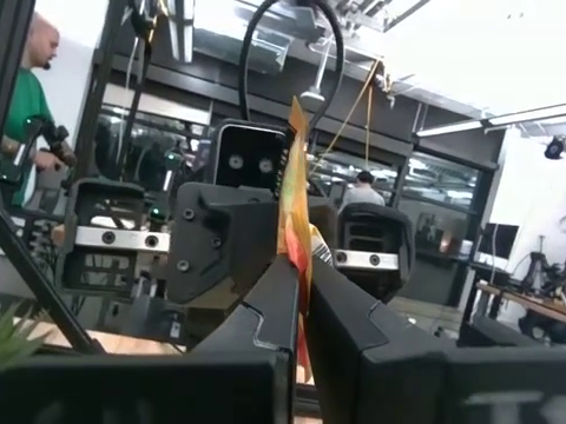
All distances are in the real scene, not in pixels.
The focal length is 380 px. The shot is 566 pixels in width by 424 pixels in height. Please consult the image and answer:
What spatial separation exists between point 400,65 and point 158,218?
167.64 inches

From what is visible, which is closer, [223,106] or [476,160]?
[223,106]

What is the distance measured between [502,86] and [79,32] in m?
4.02

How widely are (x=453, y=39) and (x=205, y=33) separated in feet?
7.42

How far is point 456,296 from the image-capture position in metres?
4.90

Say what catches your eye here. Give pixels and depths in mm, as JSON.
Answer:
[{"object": "orange sachet", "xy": [296, 224], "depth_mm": 102}]

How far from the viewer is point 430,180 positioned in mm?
4782

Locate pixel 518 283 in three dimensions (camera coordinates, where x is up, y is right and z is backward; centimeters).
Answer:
(-64.7, 213.5, -354.6)

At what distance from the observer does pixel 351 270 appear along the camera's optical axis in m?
0.23

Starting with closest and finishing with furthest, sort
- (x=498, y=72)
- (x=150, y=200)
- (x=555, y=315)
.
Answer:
(x=150, y=200), (x=555, y=315), (x=498, y=72)

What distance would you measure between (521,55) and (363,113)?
176.2 centimetres

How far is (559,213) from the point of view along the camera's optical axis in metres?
4.11

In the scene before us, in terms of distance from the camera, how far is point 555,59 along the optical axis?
119.39 inches

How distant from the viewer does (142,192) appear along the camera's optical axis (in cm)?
20.9

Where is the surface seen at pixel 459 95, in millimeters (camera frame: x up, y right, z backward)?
(1269, 1921, -4230)

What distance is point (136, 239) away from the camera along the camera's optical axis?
0.637 feet

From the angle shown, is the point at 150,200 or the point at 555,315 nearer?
the point at 150,200

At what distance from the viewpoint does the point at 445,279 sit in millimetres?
4872
